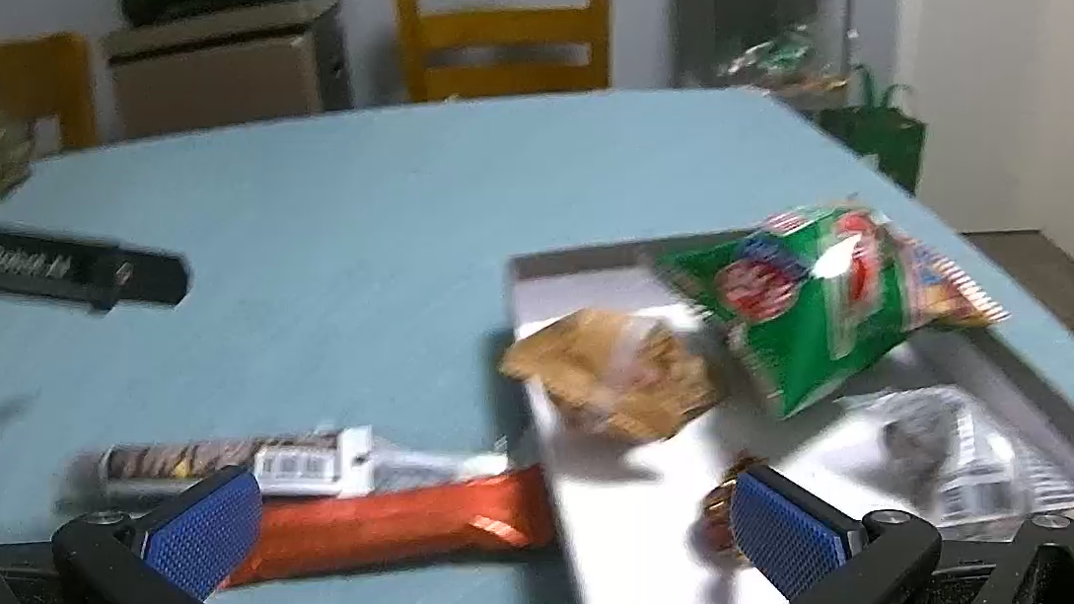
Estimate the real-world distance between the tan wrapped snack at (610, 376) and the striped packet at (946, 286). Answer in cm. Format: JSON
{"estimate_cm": 14.3}
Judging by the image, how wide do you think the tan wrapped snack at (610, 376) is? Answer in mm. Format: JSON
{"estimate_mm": 61}
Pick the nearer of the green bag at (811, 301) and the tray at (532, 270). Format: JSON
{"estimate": "green bag"}
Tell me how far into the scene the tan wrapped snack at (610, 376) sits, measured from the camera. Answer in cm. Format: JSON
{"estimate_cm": 24.9}
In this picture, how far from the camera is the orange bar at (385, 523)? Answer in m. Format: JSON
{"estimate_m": 0.229}
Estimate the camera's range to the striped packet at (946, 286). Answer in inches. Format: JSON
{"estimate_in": 10.0}
